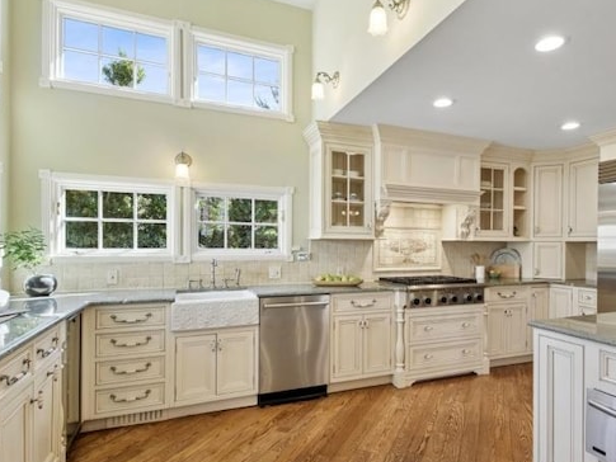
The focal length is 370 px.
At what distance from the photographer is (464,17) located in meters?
1.81

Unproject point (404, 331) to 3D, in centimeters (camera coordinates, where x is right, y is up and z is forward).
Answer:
(92, -95, 341)

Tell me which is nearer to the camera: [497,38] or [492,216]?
[497,38]

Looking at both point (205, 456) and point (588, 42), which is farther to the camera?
point (205, 456)

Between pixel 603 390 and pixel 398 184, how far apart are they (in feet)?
8.03

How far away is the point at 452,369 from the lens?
11.6 ft

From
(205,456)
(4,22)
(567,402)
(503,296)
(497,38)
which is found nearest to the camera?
(567,402)

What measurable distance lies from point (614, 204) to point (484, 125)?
138cm

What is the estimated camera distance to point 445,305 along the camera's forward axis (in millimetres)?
3523

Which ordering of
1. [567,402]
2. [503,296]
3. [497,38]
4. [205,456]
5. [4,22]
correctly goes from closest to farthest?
[567,402] < [497,38] < [205,456] < [4,22] < [503,296]

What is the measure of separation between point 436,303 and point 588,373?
6.36 feet

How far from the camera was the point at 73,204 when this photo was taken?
3295 mm

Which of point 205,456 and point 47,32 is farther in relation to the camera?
point 47,32

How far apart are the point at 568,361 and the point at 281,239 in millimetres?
2660

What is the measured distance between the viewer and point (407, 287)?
3.37 m

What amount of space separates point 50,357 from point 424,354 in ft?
9.46

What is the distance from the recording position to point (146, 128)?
11.2 ft

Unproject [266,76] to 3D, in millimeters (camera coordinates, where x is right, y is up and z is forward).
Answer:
(-404, 1556, 3886)

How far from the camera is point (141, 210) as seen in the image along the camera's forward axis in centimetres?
345

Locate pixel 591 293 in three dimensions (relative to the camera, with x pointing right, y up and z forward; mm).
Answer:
(2880, -639, 3512)

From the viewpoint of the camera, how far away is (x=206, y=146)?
356cm

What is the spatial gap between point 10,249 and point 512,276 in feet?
16.1

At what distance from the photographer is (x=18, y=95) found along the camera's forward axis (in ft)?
10.3
